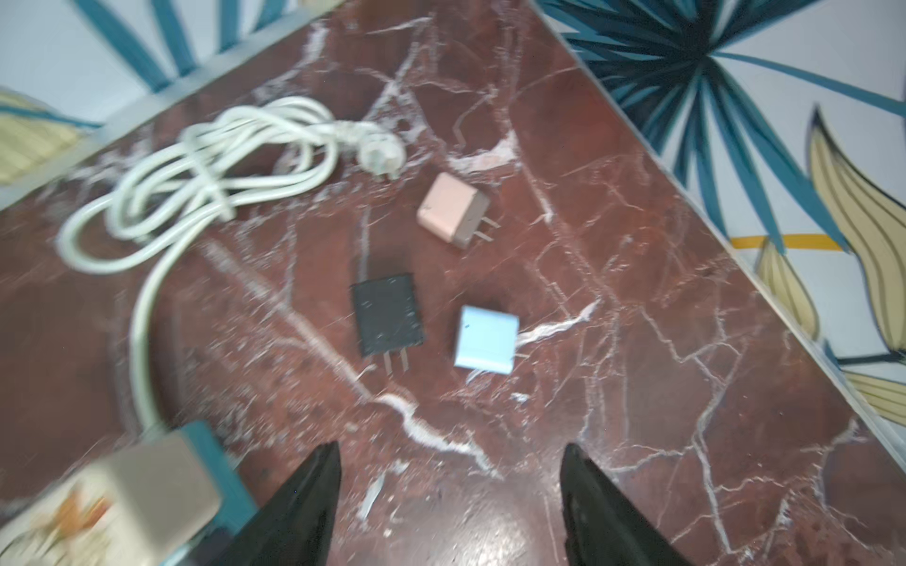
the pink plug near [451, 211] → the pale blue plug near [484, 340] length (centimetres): 9.6
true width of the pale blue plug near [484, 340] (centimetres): 4.5
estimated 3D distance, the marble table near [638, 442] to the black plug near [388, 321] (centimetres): 22.3
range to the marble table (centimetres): 25.9
